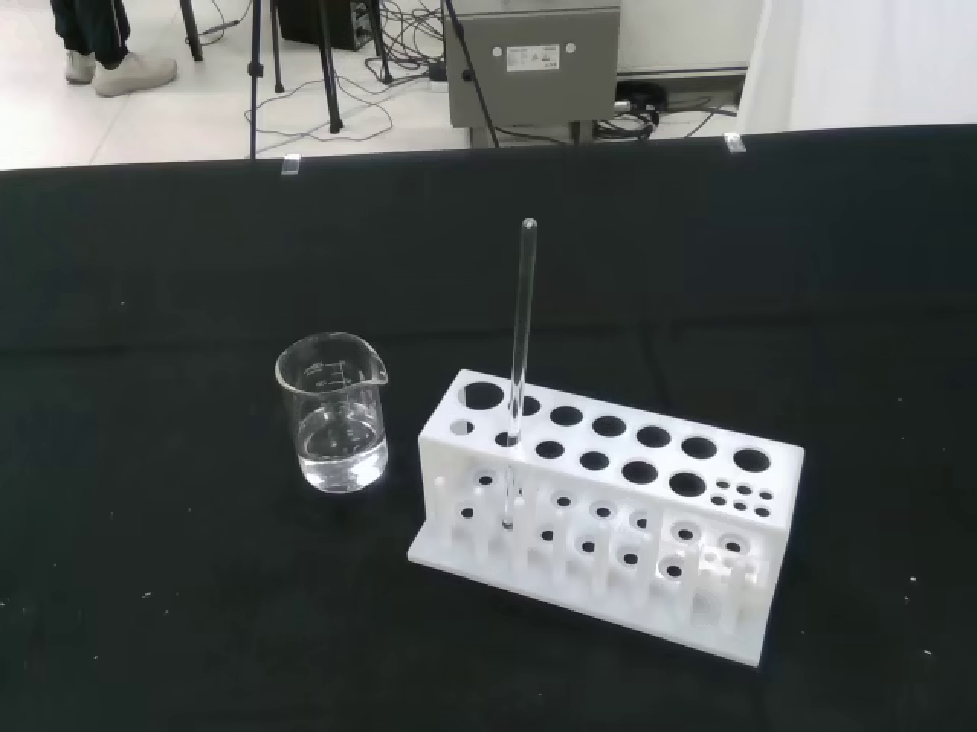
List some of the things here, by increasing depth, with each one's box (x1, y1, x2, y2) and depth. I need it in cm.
glass stirring rod: [502, 218, 539, 529]; 47.3 cm
white test tube rack: [408, 371, 804, 666]; 55.5 cm
glass beaker: [275, 332, 388, 493]; 67.9 cm
black tripod: [247, 0, 394, 160]; 206.8 cm
gray metal box: [446, 0, 620, 128]; 244.7 cm

